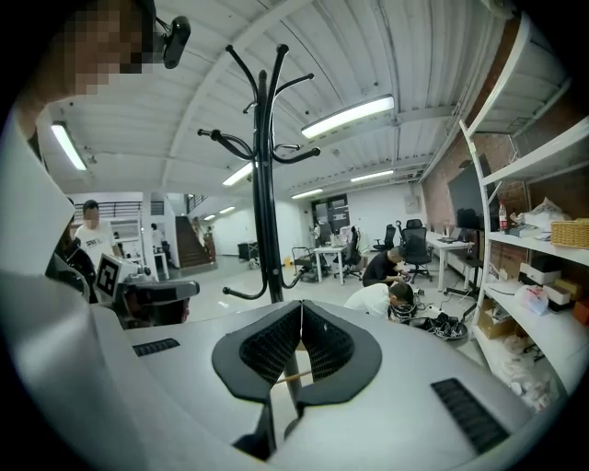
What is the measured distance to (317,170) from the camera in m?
3.831

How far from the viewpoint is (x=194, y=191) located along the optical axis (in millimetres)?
3329

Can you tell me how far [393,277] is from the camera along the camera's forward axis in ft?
5.179

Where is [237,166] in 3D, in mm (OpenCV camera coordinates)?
(-1448, -1580, 2973)

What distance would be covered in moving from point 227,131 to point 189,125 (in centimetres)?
61.5

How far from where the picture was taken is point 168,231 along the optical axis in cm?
404.9

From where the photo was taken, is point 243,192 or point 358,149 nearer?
point 358,149

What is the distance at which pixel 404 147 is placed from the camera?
251.4 centimetres

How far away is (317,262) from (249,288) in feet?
5.521

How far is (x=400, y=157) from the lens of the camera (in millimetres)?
3037

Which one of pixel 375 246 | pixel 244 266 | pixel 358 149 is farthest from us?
pixel 244 266

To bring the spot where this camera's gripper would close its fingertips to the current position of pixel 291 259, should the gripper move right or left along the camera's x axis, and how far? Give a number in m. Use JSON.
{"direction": "left", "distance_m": 0.249}

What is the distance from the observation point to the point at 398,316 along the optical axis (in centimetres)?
129.5

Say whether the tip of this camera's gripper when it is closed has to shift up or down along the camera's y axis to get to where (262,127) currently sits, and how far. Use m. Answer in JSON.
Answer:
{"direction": "up", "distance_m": 0.314}

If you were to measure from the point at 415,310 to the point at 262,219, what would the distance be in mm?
2069

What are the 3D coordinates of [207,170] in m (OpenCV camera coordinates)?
(-2.144, -1.474, 2.765)

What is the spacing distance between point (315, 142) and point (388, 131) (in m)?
1.444

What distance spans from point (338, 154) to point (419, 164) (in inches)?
93.35

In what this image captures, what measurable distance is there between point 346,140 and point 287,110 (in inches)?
45.27

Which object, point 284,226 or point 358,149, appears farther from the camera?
point 284,226

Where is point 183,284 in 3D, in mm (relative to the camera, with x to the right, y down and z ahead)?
(-168, 75, 161)

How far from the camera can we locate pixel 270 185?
11.77 inches

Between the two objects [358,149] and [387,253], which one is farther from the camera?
[358,149]

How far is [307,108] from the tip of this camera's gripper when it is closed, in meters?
2.322

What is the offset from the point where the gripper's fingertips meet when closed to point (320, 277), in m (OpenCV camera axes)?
(0.492, 0.923, 2.859)

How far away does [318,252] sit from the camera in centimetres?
285.4

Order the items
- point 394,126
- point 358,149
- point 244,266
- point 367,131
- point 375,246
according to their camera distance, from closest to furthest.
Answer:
point 394,126 < point 367,131 < point 358,149 < point 375,246 < point 244,266
